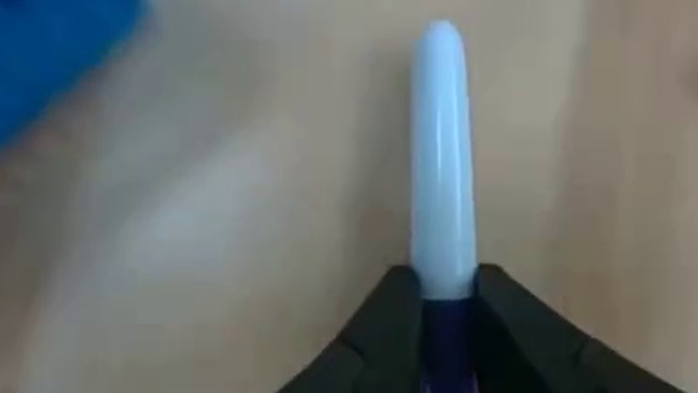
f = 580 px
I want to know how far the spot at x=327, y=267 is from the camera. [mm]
about 107 mm

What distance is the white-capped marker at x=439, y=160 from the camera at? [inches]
about 3.9 in

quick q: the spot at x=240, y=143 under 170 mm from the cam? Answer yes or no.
yes

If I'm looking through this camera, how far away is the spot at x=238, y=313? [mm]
about 106 mm

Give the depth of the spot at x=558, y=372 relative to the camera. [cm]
about 6.5 cm

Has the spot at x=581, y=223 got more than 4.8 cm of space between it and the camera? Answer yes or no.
yes

